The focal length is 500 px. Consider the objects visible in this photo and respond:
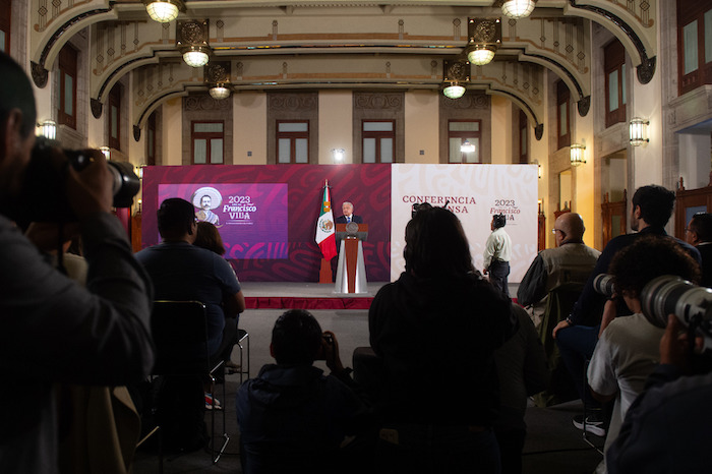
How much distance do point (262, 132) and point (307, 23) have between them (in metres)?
3.67

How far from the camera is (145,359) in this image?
60 cm

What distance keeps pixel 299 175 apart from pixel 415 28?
12.4 ft

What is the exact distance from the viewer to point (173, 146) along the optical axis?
1338cm

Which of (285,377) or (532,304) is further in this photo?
(532,304)

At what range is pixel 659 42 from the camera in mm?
7539

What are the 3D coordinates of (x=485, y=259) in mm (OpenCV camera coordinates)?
(1462, 258, 5637)

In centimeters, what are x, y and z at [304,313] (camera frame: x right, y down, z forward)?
(-16, 24, 159)

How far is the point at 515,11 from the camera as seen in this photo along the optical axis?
23.8 ft

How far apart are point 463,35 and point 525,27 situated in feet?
4.01

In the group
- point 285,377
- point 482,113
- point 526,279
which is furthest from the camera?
point 482,113

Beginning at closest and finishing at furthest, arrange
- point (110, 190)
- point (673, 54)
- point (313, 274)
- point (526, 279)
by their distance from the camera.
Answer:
point (110, 190) < point (526, 279) < point (673, 54) < point (313, 274)

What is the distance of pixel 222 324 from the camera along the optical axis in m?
2.34

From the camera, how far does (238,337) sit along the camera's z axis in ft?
9.75

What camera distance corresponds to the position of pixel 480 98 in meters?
13.1

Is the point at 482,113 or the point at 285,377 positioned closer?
the point at 285,377

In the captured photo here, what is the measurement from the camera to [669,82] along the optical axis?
7355 mm

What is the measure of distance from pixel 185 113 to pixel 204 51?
12.1 ft

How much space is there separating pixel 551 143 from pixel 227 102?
8.17 m

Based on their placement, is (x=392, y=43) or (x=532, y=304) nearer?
(x=532, y=304)

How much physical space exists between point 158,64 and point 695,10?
10.8 m

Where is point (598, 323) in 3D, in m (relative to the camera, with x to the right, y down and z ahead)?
(1.22, 0.44, 2.52)

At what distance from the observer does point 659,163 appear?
755cm
